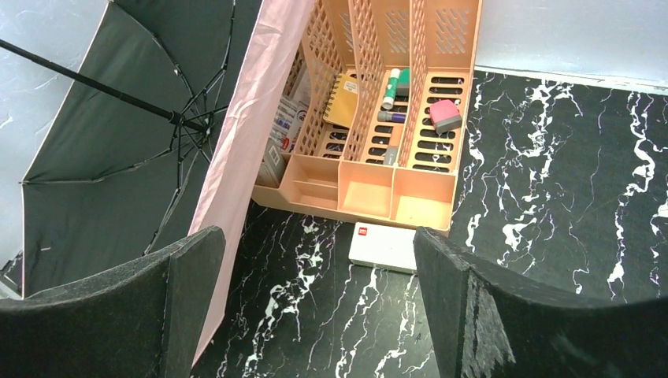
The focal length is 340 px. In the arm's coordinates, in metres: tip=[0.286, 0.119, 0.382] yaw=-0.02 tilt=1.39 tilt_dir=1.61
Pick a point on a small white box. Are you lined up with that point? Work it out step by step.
Small white box: at (381, 246)
Going straight down, the gripper lands at: (398, 332)
Error right in the image ~ -0.010 m
Error up in the image ~ 0.111 m
Image right, in the arm's axes = (cos(yaw), sin(yaw)) = (cos(-0.02), sin(-0.02)) = (1.000, -0.020)
Image up, in the arm's axes = (-sin(yaw), cos(yaw)) = (0.020, 1.000)
Move = error right * image right + error up * image up = -0.010 * (1.000, -0.020) + 0.111 * (0.020, 1.000) = (-0.008, 0.111) m
New position = tip + move = (0.286, 0.119) + (-0.008, 0.111) = (0.278, 0.230) m
Distance to move = sqrt((-0.008)**2 + 0.111**2) = 0.111 m
Lined up (within 0.02 m)? 0.111 >= 0.02, so no
